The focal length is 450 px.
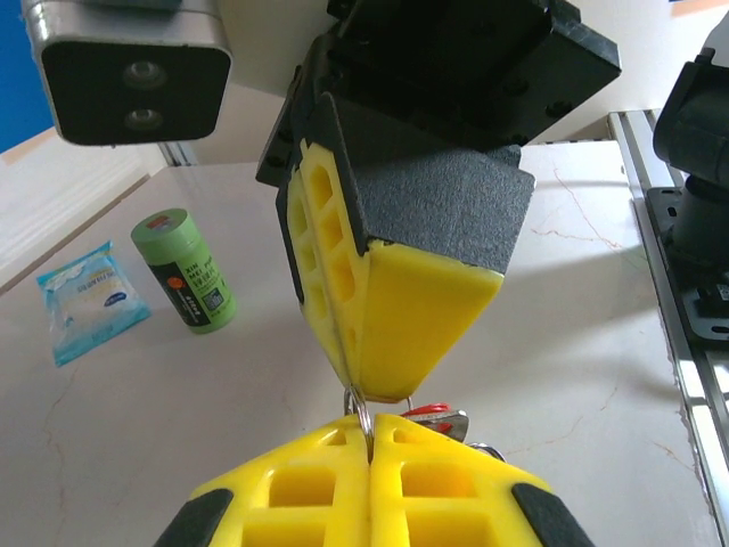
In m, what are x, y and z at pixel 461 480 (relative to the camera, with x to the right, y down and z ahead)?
(0.015, 0.033, 0.071)

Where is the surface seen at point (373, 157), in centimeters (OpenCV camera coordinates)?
(0.2, -2.5, 9.7)

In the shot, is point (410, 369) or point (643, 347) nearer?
point (410, 369)

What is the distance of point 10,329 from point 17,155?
10.25 inches

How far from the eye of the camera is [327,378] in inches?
13.50

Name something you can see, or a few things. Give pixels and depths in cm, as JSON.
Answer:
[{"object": "green cylinder", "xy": [182, 270], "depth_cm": 36.9}]

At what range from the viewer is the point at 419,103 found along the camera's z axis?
118 mm

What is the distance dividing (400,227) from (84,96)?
0.267 feet

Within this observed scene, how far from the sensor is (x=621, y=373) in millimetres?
296

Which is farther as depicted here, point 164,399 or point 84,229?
point 84,229

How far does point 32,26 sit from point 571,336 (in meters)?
0.337

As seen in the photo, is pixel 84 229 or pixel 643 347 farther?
pixel 84 229

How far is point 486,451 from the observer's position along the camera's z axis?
0.898 ft

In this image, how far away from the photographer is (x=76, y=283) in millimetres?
498

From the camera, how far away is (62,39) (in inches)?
3.57

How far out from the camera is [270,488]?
69 millimetres

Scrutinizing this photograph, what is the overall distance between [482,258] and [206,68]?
8.1 centimetres

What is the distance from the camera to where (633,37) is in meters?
0.538
